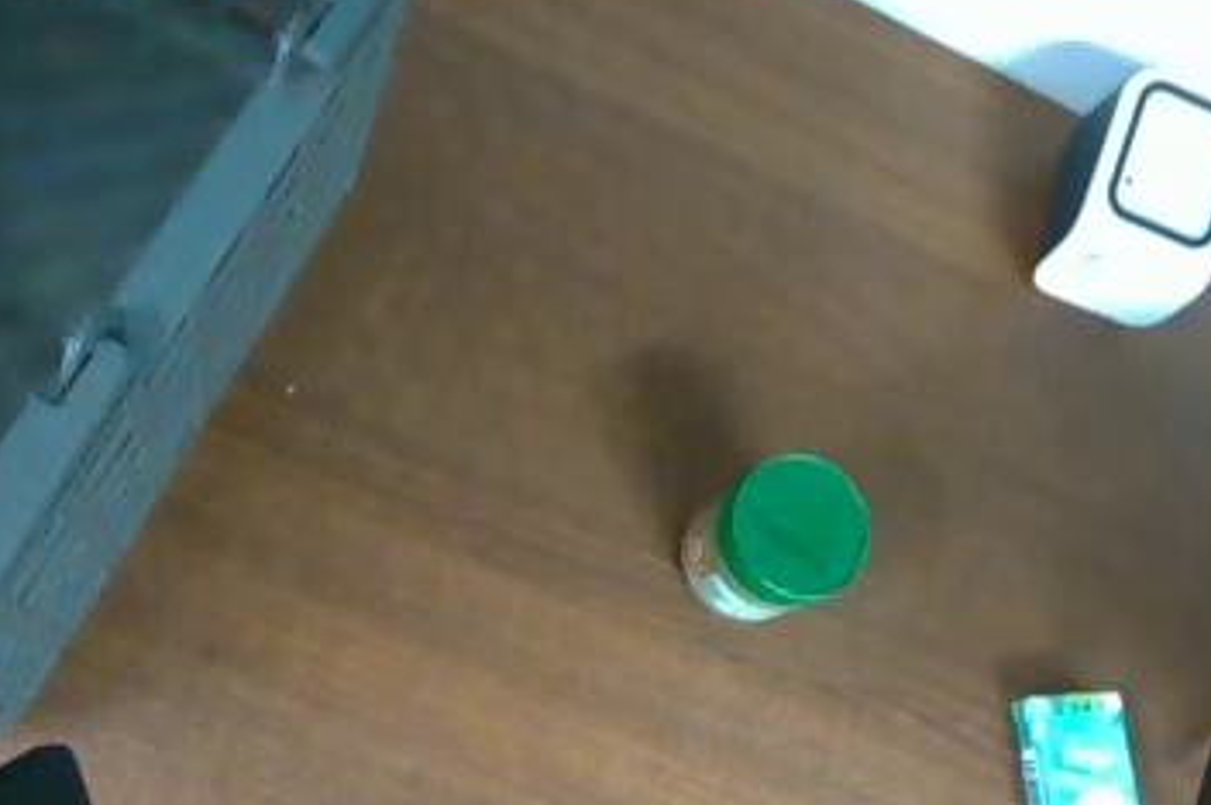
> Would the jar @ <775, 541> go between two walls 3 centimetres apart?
no
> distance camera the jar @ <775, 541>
Somewhere near 49.9 centimetres.
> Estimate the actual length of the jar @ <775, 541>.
That's around 9.6 centimetres.
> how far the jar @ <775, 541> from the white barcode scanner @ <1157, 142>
34.7 centimetres or so.
